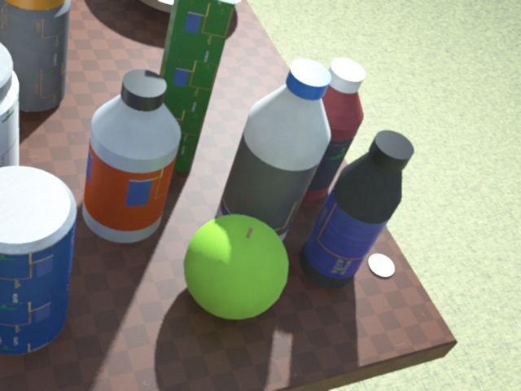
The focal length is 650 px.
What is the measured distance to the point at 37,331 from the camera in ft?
1.379

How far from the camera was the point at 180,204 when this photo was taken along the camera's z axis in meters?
0.566

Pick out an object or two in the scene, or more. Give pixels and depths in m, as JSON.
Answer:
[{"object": "coin", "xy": [381, 265], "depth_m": 0.577}]

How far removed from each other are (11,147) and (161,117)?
110 mm

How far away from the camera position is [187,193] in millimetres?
577

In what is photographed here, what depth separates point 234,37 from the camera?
76.3 cm

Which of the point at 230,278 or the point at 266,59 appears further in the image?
the point at 266,59

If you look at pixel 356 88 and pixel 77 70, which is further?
pixel 77 70

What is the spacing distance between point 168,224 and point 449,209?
145.3 centimetres

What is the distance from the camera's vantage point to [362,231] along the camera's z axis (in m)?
0.493

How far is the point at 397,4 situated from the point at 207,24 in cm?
232.5

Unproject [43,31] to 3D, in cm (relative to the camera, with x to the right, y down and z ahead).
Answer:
(-17.7, -13.4, 52.8)

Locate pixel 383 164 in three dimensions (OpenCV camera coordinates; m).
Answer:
(0.087, -0.022, 0.457)

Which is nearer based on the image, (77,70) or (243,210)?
(243,210)

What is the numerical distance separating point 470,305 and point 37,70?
1.352 m

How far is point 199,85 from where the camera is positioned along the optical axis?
521 millimetres

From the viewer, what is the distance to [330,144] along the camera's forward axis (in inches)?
21.92

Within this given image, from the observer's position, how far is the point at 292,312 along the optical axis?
52.1cm
